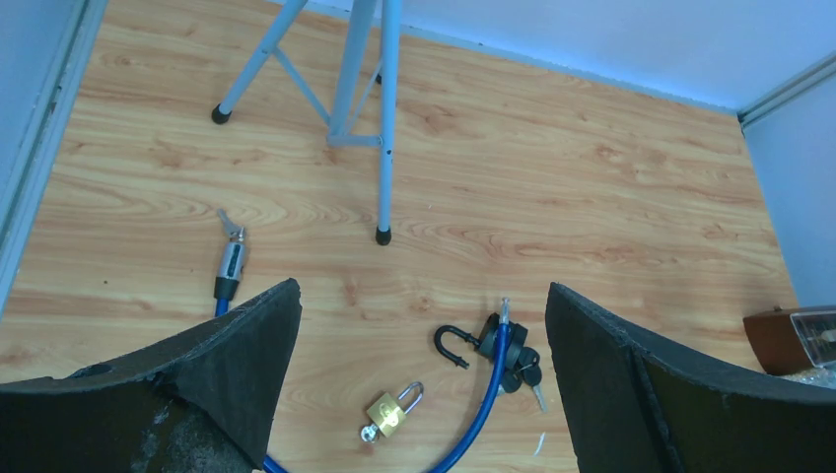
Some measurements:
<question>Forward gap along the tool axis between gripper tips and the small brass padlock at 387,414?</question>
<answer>I'd say 0.061 m.</answer>
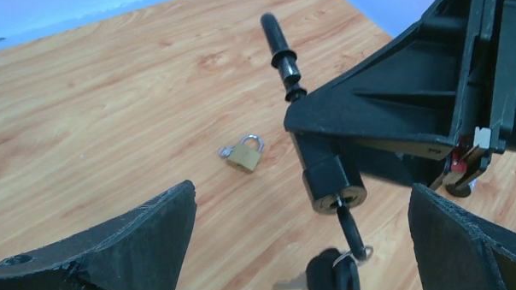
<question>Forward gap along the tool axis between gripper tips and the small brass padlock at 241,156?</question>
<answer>I'd say 0.219 m.</answer>
